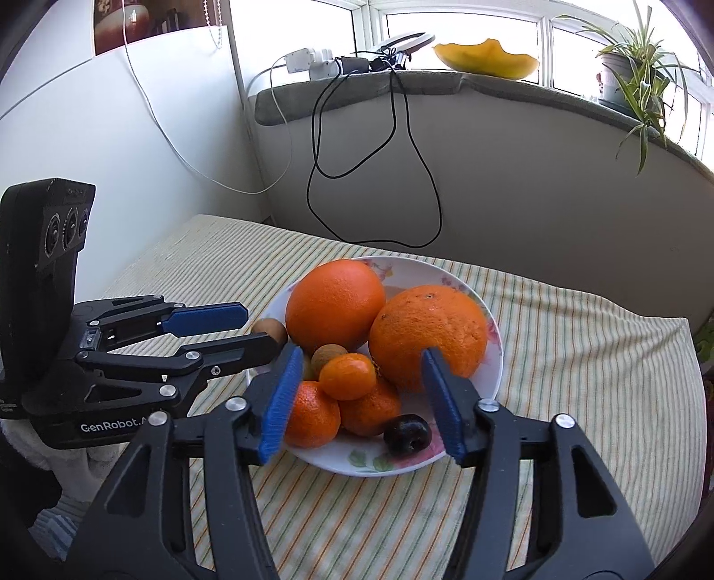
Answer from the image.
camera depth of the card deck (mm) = no card deck visible
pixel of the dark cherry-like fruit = [407, 435]
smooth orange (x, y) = [336, 304]
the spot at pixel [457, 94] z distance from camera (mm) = 316
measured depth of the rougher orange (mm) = 134
